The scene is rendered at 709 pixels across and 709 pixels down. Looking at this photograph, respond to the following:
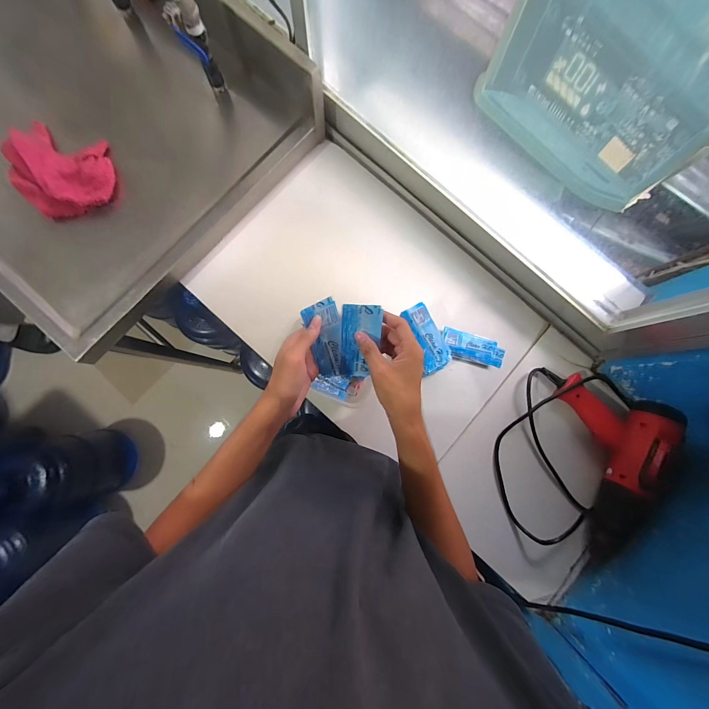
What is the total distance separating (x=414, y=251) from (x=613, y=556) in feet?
2.022

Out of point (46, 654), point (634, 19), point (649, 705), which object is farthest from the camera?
point (649, 705)

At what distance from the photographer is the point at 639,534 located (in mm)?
483

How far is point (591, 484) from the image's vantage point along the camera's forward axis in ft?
1.776

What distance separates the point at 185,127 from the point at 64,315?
0.511 m

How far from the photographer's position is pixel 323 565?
9.53 inches

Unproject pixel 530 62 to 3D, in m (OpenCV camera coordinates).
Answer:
(0.186, -0.310, 0.329)

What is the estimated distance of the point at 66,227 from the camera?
1.853 feet

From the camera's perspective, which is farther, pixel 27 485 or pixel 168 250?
pixel 27 485

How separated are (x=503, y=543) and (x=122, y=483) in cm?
142.2

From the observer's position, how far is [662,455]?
48.5 cm

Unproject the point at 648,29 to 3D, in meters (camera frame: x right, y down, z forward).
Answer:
(0.243, -0.269, 0.257)

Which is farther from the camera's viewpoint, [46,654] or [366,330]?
[366,330]

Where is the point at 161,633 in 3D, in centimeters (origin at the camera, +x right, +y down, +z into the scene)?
(-11.3, 16.3, 18.1)

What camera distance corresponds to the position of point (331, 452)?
0.424 metres

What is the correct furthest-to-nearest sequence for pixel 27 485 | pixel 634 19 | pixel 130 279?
pixel 27 485, pixel 130 279, pixel 634 19

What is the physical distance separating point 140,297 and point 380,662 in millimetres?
598

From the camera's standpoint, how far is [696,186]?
1287 millimetres

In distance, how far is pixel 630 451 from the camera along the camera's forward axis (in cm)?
51.4

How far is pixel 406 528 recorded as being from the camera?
34.1cm

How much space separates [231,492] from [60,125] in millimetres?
749

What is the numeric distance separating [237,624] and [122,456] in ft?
4.728

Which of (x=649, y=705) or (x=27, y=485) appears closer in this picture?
(x=649, y=705)
